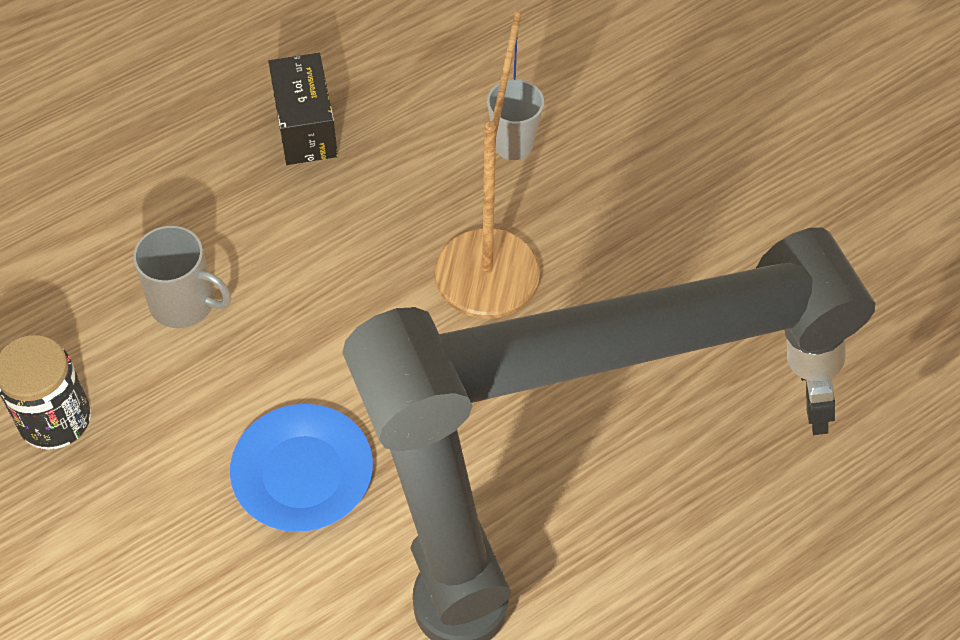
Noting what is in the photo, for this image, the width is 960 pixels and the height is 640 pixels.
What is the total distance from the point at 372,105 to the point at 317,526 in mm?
637

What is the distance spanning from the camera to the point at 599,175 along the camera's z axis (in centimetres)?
207.4

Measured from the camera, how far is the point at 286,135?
79.79 inches

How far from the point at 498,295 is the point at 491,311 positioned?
0.083ft

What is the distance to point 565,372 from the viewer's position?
52.53 inches

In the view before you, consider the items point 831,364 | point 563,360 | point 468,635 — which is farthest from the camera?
point 468,635

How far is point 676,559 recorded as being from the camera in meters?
1.78

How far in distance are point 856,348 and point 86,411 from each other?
939 mm

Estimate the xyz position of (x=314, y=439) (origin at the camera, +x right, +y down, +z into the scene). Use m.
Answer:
(-0.197, 0.142, 1.857)

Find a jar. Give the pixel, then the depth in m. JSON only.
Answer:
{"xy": [43, 392], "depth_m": 1.748}

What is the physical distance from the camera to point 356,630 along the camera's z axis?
1.74m

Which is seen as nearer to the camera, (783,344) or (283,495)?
(283,495)

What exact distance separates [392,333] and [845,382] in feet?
2.73

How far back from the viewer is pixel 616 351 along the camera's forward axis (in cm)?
135.3

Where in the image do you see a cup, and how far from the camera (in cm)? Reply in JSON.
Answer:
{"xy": [517, 118], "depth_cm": 195.6}

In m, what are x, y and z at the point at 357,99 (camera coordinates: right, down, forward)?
(-0.168, -0.302, 2.140)

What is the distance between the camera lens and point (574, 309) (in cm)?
135.4

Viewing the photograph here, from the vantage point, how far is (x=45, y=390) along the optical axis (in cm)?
174.7

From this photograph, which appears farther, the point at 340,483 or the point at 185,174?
the point at 185,174
